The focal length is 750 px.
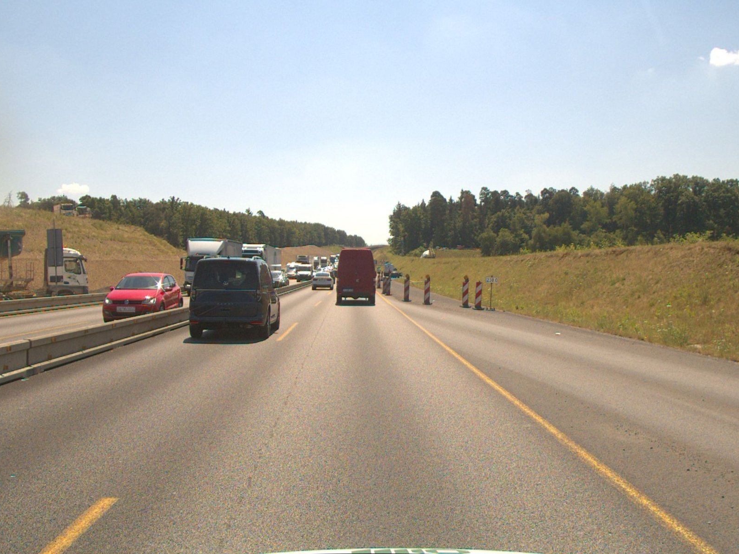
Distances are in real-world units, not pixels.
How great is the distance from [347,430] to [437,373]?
433 centimetres

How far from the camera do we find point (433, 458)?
6.30m

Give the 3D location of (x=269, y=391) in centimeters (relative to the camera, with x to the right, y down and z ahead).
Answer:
(-128, 140, 956)

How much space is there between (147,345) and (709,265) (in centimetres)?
2072

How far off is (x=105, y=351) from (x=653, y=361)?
10154mm

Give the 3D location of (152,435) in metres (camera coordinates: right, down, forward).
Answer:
(-2.03, 1.41, 6.97)

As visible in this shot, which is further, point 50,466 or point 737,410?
point 737,410

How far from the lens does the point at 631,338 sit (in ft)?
61.7

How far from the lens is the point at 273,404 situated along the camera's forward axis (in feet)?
28.5

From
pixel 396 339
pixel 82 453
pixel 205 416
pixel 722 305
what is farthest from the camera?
pixel 722 305

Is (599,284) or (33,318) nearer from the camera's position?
(33,318)

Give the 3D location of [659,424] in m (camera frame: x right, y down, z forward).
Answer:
(3.00, 1.46, 7.73)

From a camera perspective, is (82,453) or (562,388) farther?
(562,388)

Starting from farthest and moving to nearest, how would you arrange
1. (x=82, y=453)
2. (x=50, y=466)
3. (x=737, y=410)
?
1. (x=737, y=410)
2. (x=82, y=453)
3. (x=50, y=466)

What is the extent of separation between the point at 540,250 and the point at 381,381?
48.9 m

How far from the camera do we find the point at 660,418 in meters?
8.10

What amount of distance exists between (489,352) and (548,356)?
1154mm

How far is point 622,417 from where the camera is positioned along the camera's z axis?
8.14 meters

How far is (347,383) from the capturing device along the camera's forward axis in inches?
413

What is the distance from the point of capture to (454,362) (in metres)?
13.0

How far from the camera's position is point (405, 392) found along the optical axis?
9.60 meters

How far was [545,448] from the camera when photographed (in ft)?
21.7

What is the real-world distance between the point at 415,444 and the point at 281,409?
2092 mm
